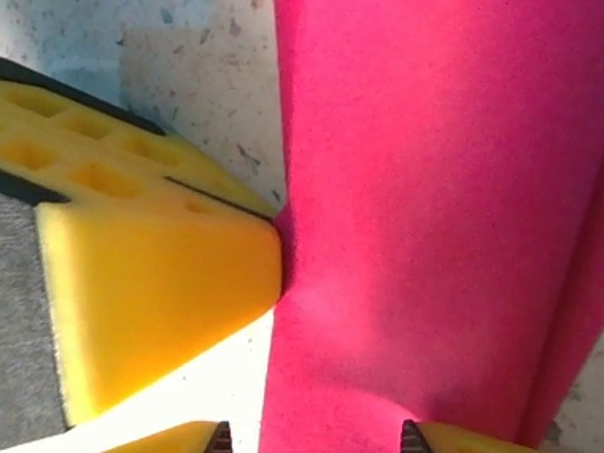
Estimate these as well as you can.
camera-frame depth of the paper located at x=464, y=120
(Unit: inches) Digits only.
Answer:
3.1
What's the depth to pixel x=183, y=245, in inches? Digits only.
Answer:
3.6
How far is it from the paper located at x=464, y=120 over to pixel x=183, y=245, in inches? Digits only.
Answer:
1.7
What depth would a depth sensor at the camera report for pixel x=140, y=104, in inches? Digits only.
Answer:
5.3
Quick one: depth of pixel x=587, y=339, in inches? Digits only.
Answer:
2.9
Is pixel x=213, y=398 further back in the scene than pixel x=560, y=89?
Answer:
Yes
